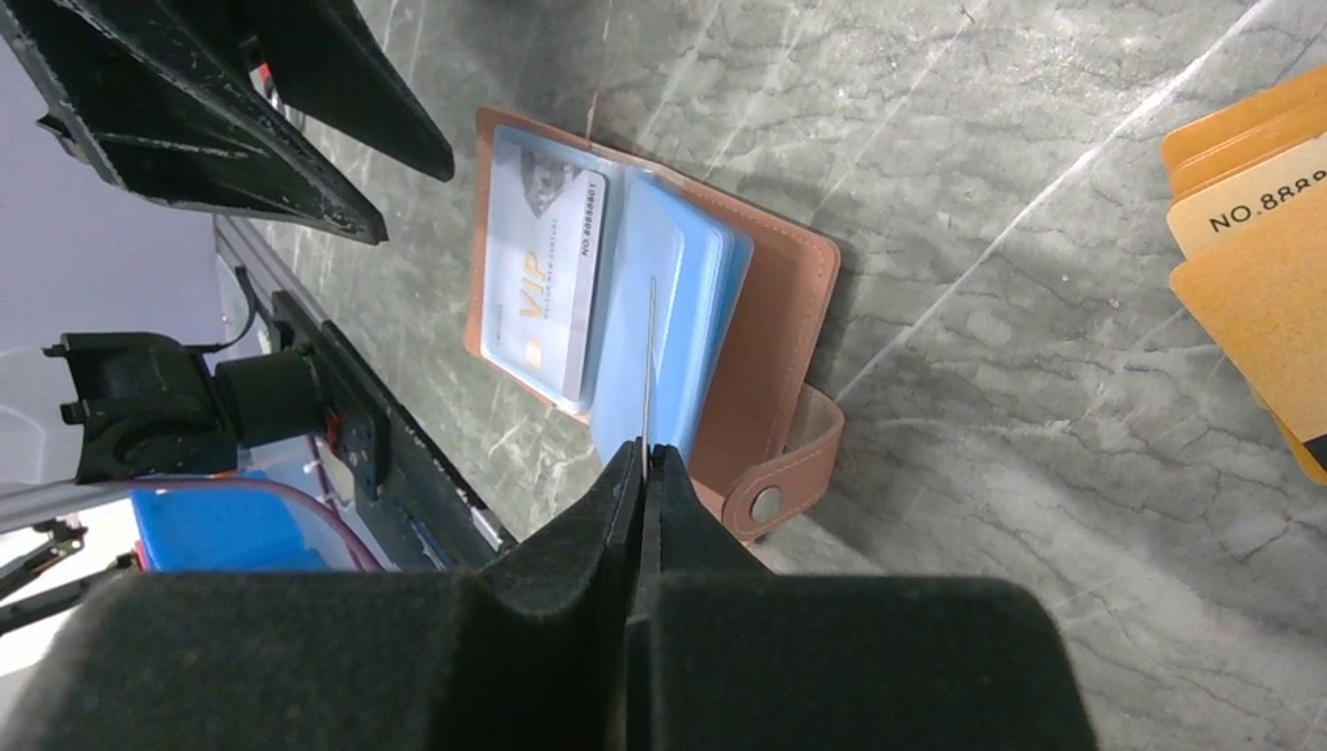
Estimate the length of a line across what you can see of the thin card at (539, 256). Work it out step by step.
Real size ≈ 8.7 cm
Edges: (526, 379), (551, 156)
Size in the image = √((551 − 526)² + (379 − 156)²) = 224 px
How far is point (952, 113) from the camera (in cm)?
15.0
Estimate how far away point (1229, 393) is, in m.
0.125
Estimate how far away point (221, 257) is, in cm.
67.0
